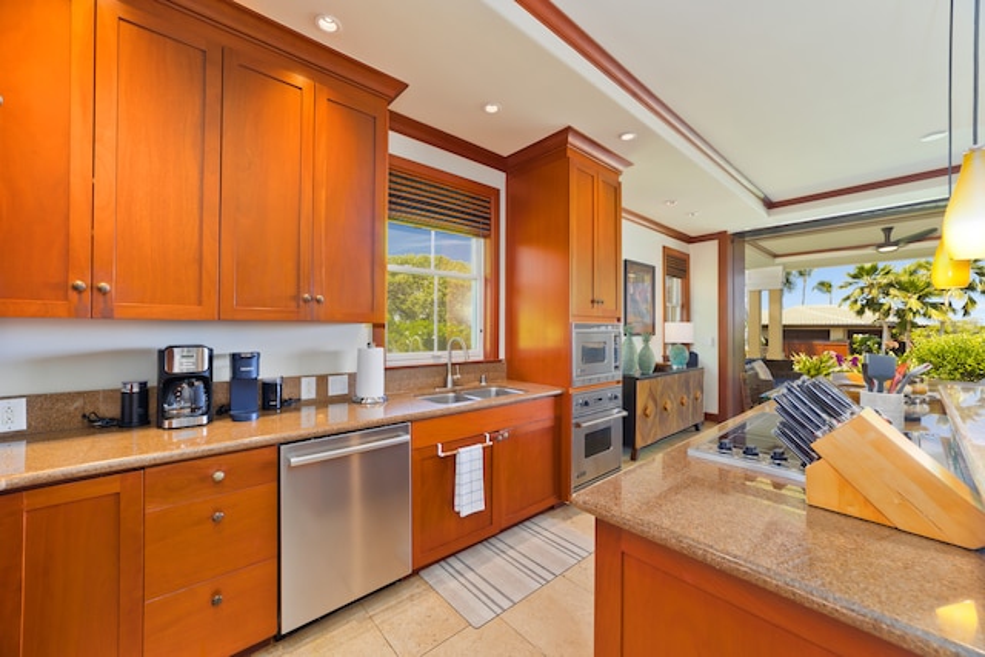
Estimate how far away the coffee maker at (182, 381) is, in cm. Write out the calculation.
Endpoints: (185, 345), (184, 428)
True size ≈ 34.4 cm
Apparent size = sqrt((185 - 184)^2 + (428 - 345)^2) = 83 px
Focal length ≈ 400 px
Depth = focal length * true size / apparent size = 400 * 34.4 / 83 = 165.8 cm
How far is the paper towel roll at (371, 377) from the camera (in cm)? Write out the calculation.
Endpoints: (370, 344), (369, 403)
True size ≈ 32.6 cm
Apparent size = sqrt((370 - 369)^2 + (403 - 344)^2) = 59 px
Depth = focal length * true size / apparent size = 400 * 32.6 / 59 = 221.0 cm
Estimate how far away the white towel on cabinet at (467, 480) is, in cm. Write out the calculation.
Endpoints: (470, 445), (469, 515)
True size ≈ 38.4 cm
Apparent size = sqrt((470 - 469)^2 + (515 - 445)^2) = 70 px
Depth = focal length * true size / apparent size = 400 * 38.4 / 70 = 219.4 cm
